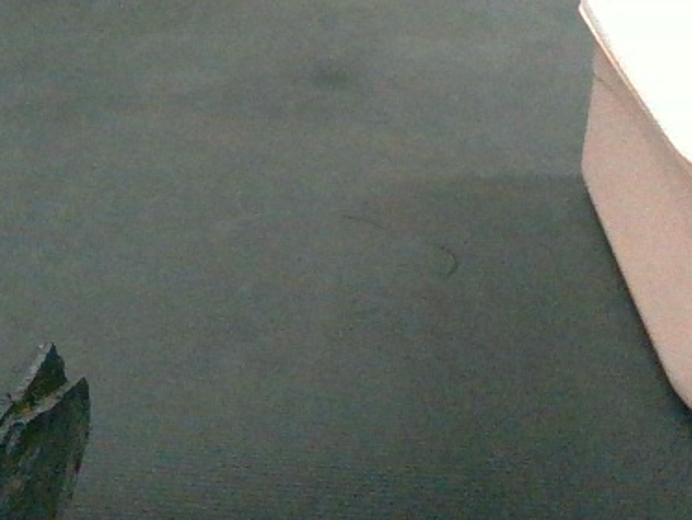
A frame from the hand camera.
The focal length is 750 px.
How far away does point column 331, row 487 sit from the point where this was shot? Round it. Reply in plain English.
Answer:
36 centimeters, roughly.
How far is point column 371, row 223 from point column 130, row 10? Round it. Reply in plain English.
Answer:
My estimate is 59 centimeters.
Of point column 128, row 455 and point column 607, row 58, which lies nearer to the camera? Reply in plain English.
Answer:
That would be point column 128, row 455.
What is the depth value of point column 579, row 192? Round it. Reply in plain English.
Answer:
Roughly 58 centimeters from the viewpoint.
